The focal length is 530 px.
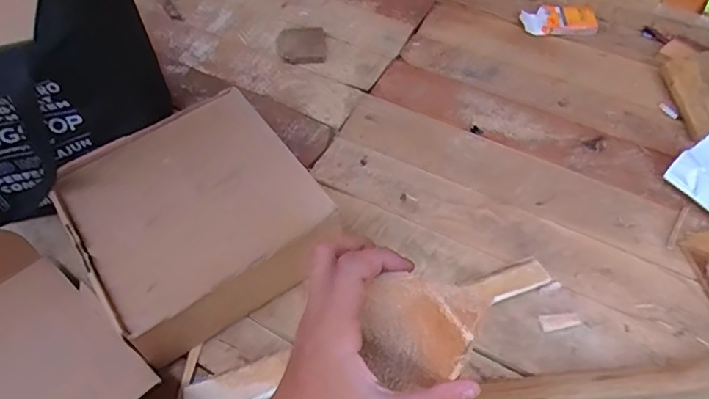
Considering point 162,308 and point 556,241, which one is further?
point 556,241

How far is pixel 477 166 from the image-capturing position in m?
0.76

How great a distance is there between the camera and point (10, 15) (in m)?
0.65

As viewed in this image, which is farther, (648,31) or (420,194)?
(648,31)

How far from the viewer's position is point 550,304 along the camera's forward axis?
2.126ft

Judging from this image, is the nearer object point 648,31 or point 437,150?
point 437,150

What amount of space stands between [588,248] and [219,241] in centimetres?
46.2

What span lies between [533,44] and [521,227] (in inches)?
14.53

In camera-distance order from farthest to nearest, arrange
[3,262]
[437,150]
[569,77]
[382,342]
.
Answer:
[569,77], [437,150], [3,262], [382,342]

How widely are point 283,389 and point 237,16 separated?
77.6cm

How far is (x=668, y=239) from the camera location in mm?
689

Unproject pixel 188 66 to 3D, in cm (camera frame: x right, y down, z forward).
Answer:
(-27.3, -21.9, 87.9)

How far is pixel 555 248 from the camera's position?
2.256 feet

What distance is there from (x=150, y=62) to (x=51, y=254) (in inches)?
11.84

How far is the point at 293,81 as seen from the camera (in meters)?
0.86

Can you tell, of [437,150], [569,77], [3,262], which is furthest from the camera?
[569,77]

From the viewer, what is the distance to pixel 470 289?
0.65 metres

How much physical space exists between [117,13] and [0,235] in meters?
0.30

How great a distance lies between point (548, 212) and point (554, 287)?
0.11 m

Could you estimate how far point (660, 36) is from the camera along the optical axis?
904 millimetres

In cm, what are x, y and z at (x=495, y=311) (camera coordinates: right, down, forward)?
(16.9, 13.4, 63.9)

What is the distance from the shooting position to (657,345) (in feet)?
2.01

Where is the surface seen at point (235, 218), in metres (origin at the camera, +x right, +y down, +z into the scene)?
(-0.134, 0.022, 0.601)
